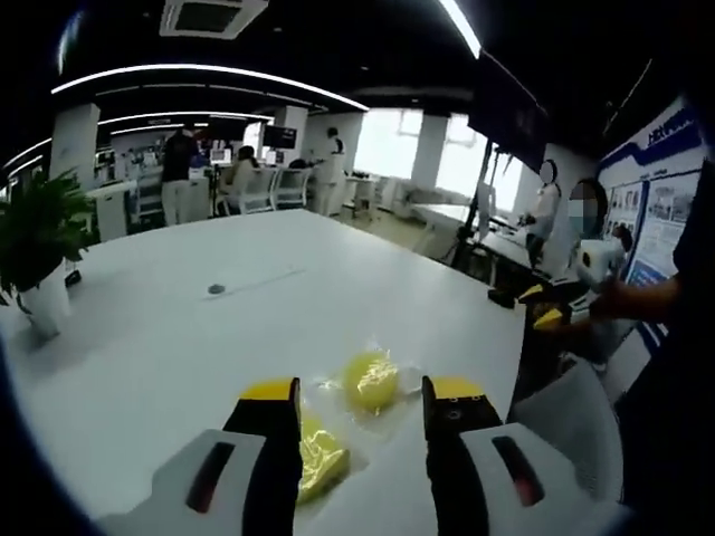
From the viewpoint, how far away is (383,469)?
0.20 m

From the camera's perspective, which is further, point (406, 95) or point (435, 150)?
point (435, 150)

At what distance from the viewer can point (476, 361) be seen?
1.305 ft

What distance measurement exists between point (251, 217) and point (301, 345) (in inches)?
32.26

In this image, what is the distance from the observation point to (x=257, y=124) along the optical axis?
5541mm

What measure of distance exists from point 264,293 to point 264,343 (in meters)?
0.16

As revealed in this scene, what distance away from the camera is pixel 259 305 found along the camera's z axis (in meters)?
0.45

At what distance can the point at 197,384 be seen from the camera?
24.4 cm

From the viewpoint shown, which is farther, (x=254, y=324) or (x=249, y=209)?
(x=249, y=209)

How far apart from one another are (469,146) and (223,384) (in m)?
5.16

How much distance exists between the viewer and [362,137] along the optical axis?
5.31 metres

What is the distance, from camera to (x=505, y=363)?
0.40 meters

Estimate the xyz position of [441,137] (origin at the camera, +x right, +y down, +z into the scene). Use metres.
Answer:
(1.714, -2.774, 4.286)

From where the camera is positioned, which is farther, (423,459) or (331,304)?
(331,304)

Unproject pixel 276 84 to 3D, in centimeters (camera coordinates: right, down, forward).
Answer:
(-189.9, -411.6, 385.2)

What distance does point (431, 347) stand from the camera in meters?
0.42

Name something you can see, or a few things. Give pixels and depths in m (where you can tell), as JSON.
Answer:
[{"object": "white table", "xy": [168, 335], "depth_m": 0.299}, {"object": "squarer block", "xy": [321, 458], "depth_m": 0.176}, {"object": "rounder block", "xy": [371, 380], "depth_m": 0.288}, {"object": "plant", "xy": [34, 240]}]

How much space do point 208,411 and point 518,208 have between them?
4.89 meters
